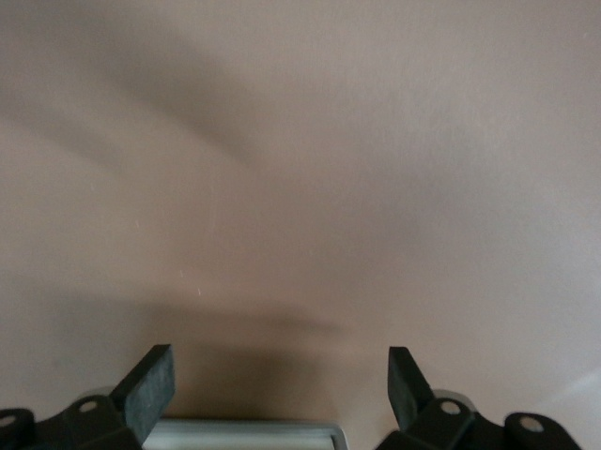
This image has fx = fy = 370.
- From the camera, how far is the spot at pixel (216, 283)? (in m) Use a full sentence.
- The camera sees the spot at pixel (216, 283) at a depth of 0.330 meters.
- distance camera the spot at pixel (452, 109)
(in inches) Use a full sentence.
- The estimated depth of the spot at pixel (452, 109) from the camera is 10.3 inches.
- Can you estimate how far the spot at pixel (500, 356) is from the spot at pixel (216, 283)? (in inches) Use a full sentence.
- Measured in 3D, the distance from the spot at pixel (216, 283) to the spot at pixel (500, 356) is 14.0 inches.
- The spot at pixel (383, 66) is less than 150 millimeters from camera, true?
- no
